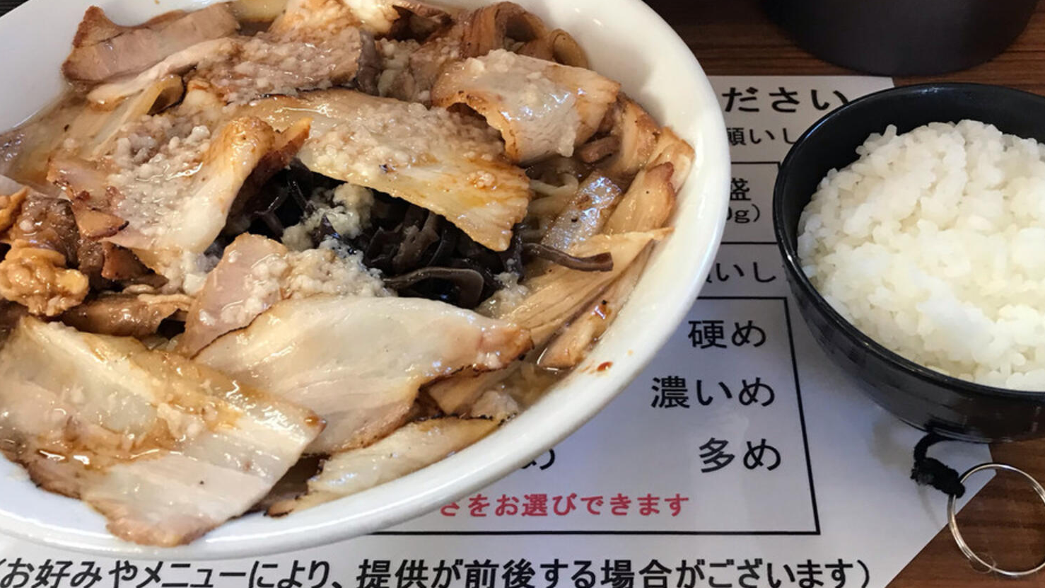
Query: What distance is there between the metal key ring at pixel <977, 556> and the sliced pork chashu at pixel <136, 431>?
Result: 0.215 m
